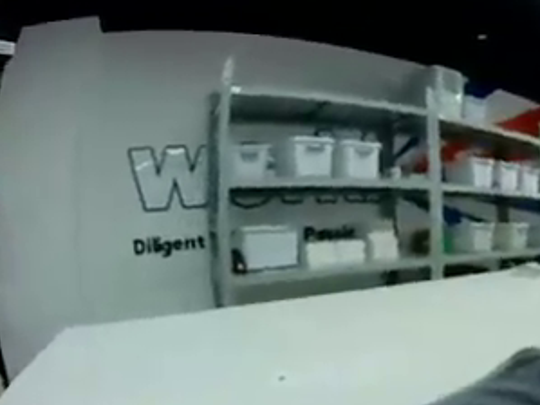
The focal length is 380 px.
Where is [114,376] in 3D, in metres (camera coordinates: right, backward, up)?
(-0.276, -0.552, -0.260)

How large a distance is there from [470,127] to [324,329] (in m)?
2.697

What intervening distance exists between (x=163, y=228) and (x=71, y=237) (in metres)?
0.691

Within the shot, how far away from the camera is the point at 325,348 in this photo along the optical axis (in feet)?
2.041

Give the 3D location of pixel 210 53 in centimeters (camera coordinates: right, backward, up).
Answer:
(-53.1, -284.7, 116.2)

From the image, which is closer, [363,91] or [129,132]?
[129,132]

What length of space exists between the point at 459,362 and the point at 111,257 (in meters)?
2.491

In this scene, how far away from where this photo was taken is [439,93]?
272.4 centimetres

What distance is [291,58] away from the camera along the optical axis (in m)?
3.031

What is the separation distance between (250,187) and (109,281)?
1.204 metres

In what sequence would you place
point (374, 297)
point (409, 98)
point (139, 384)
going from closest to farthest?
point (139, 384), point (374, 297), point (409, 98)

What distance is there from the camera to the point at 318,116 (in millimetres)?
2796

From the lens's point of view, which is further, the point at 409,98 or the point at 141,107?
the point at 409,98

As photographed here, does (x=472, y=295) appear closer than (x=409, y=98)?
Yes

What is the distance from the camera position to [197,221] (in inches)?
107.82

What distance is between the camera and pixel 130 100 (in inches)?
103.94

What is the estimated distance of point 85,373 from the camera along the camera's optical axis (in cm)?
57.6

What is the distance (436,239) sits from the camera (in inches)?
99.53

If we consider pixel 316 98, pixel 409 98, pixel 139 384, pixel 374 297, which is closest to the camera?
pixel 139 384

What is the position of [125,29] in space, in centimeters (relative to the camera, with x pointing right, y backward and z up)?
(-121.3, -263.9, 135.2)

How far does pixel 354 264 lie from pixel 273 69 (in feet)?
5.469

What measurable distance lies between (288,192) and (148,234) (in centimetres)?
107.9

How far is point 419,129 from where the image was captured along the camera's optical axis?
121.05 inches
